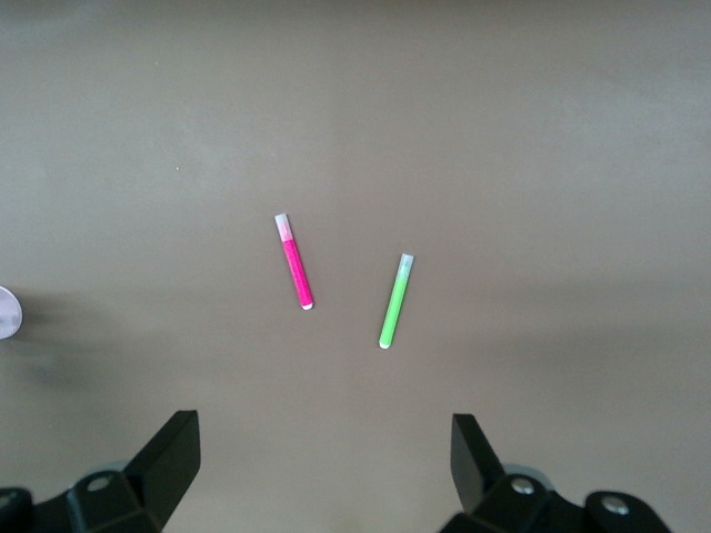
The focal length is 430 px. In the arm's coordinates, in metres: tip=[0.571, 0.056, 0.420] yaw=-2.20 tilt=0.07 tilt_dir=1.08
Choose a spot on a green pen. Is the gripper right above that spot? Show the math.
Green pen: at (394, 301)
Where the gripper would land: (369, 273)
Gap right in the image ≈ 0.034 m
Gap up in the image ≈ -0.036 m
Image right, in the arm's axes = (cos(yaw), sin(yaw)) = (cos(-2.20), sin(-2.20)) = (-0.589, -0.808)
Image up, in the arm's axes = (-sin(yaw), cos(yaw)) = (0.808, -0.589)
Move = gap right · image right + gap up · image up = 0.034 · (-0.589, -0.808) + (-0.036) · (0.808, -0.589) = (-0.049, -0.006) m
Target = tip + move = (0.571, 0.056) + (-0.049, -0.006) = (0.522, 0.050) m
Length of the move = √((-0.049)² + (-0.006)²) = 0.049 m
Lined up (within 0.02 m)? 0.049 ≥ 0.02, so no
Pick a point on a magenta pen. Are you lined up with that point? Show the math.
Magenta pen: at (294, 263)
Where the gripper would land: (369, 273)
Gap right in the image ≈ -0.099 m
Gap up in the image ≈ 0.016 m
Image right, in the arm's axes = (cos(yaw), sin(yaw)) = (cos(-2.20), sin(-2.20)) = (-0.589, -0.808)
Image up, in the arm's axes = (-sin(yaw), cos(yaw)) = (0.808, -0.589)
Move = gap right · image right + gap up · image up = -0.099 · (-0.589, -0.808) + 0.016 · (0.808, -0.589) = (0.071, 0.071) m
Target = tip + move = (0.571, 0.056) + (0.071, 0.071) = (0.642, 0.127) m
Length of the move = √(0.071² + 0.071²) = 0.100 m
Lined up (within 0.02 m)? 0.100 ≥ 0.02, so no
